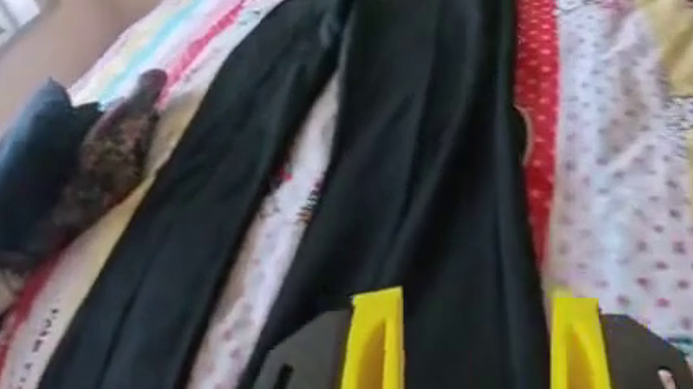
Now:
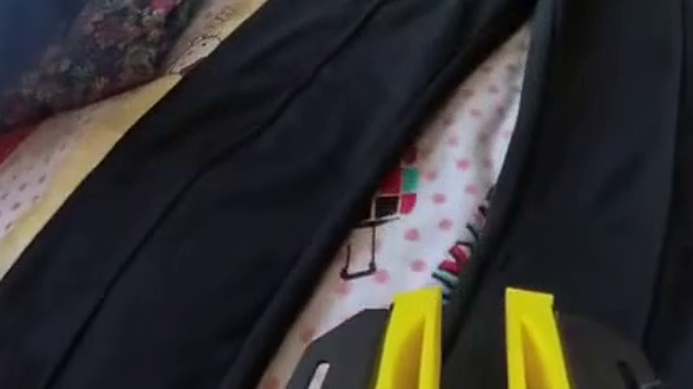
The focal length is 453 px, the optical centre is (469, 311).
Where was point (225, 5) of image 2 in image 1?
[167, 131]
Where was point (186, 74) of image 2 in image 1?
[157, 174]
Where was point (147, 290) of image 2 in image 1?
[163, 265]
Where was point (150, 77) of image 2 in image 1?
[136, 183]
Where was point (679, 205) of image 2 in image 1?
[428, 108]
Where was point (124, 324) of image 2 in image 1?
[154, 284]
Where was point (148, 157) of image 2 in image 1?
[148, 216]
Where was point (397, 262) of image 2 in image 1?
[287, 202]
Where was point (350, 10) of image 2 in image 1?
[239, 103]
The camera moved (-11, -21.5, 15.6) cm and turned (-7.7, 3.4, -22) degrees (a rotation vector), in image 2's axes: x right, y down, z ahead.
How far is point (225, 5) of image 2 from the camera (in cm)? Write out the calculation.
Same point in image 1: (167, 131)
Lens distortion: too large to triangulate
Depth ~ 37.0 cm
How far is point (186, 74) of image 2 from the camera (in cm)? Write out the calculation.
Same point in image 1: (157, 174)
Lens distortion: too large to triangulate
Depth ~ 32.4 cm
